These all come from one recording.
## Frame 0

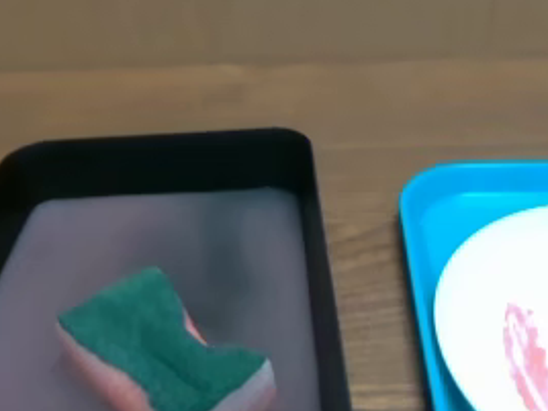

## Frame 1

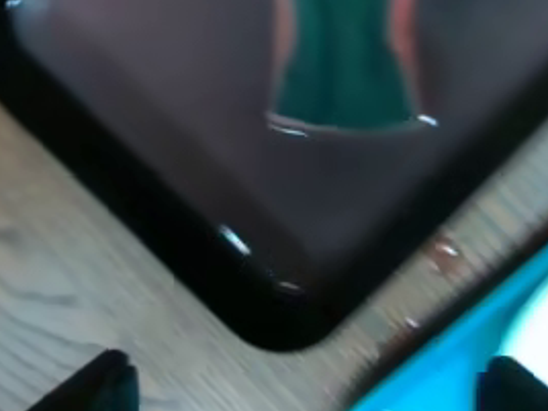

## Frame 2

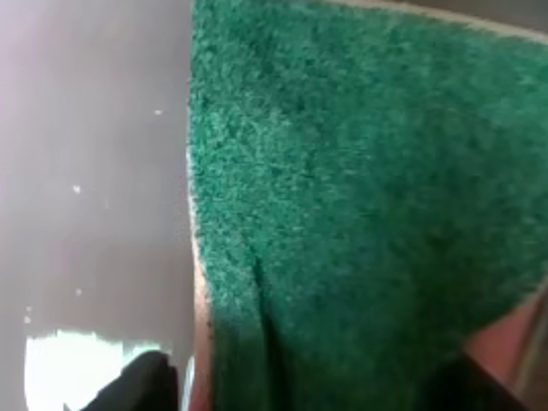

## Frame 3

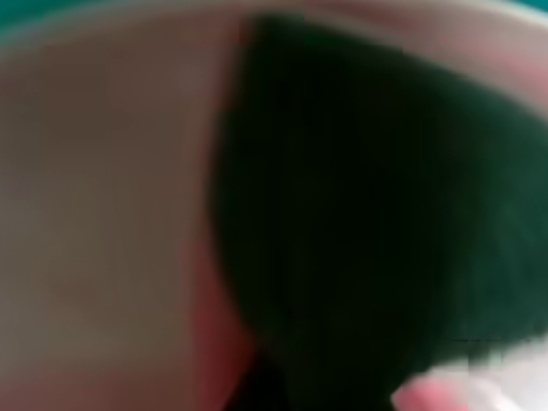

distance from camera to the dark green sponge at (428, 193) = 10.0cm.
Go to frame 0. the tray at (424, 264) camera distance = 36.2cm.
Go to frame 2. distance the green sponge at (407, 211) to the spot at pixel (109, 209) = 6.4cm.
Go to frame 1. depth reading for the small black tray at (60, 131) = 24.7cm.
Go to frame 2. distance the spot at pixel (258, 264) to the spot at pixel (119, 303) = 4.9cm.
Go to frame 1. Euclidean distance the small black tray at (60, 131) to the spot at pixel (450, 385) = 18.1cm.
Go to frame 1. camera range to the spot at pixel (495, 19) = 23.9cm.
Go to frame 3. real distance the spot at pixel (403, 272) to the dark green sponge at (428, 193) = 1.3cm.
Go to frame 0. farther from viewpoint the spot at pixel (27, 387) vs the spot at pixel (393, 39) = The spot at pixel (393, 39).
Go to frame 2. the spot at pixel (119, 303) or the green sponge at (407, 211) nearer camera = The green sponge at (407, 211).
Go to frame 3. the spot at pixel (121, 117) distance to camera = 9.7cm.
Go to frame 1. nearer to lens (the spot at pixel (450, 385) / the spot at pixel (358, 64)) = The spot at pixel (358, 64).
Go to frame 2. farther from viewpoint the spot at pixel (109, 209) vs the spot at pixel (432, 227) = The spot at pixel (109, 209).
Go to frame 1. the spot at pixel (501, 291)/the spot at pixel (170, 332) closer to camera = The spot at pixel (501, 291).
